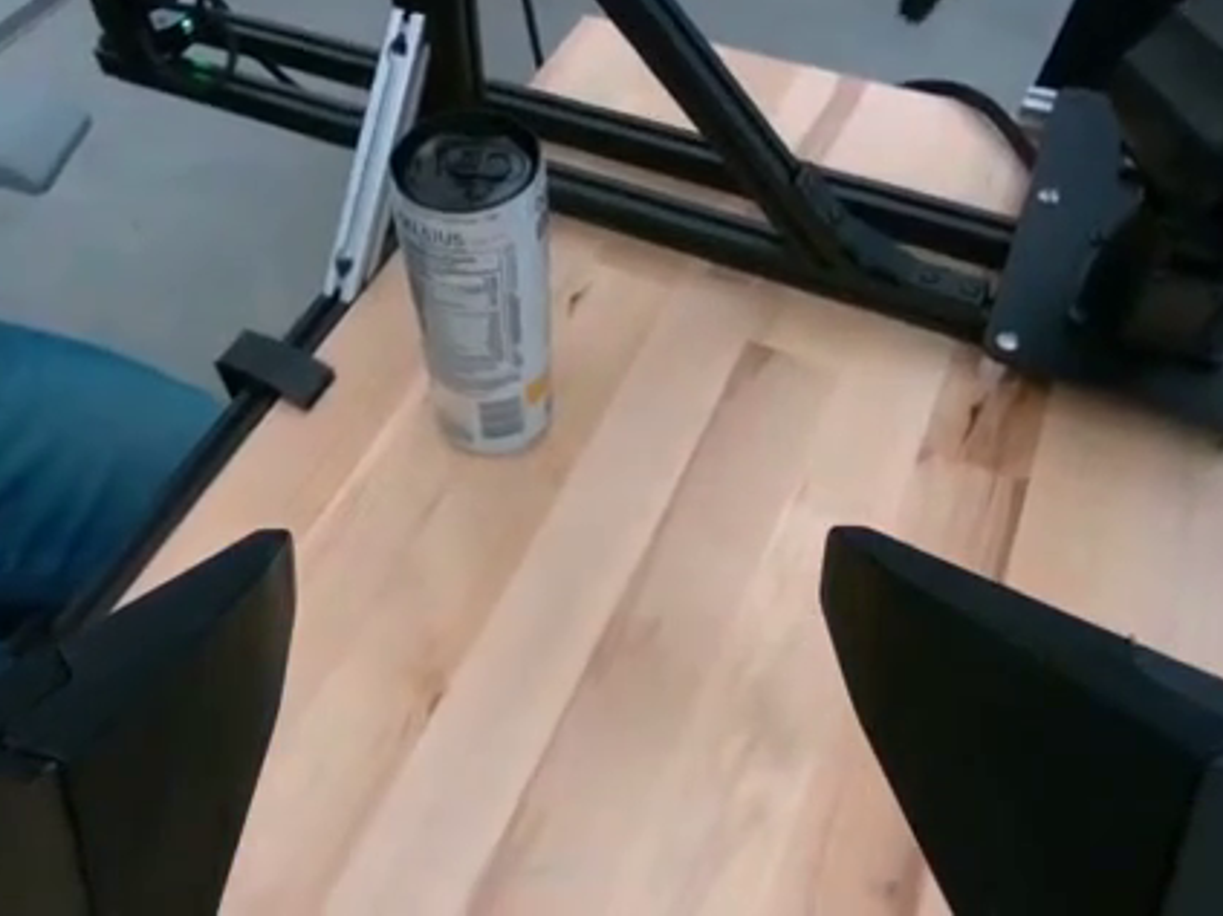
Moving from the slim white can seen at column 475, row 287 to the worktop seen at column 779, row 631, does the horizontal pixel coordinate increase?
yes
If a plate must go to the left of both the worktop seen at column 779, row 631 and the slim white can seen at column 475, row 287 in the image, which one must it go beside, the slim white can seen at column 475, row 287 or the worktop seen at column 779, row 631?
the slim white can
